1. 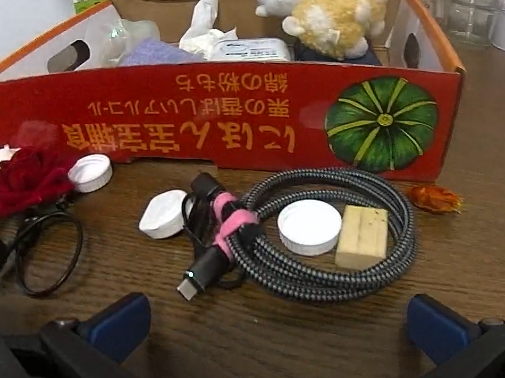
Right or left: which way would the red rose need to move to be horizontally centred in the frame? right
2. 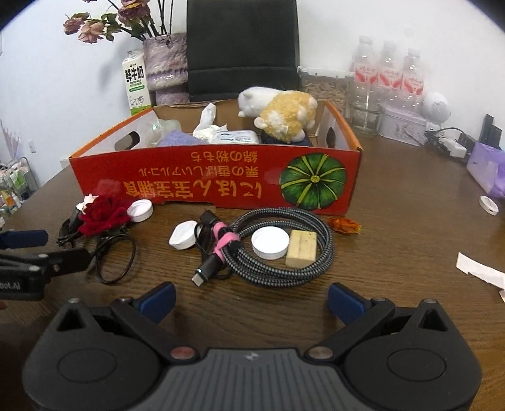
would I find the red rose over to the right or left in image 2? left
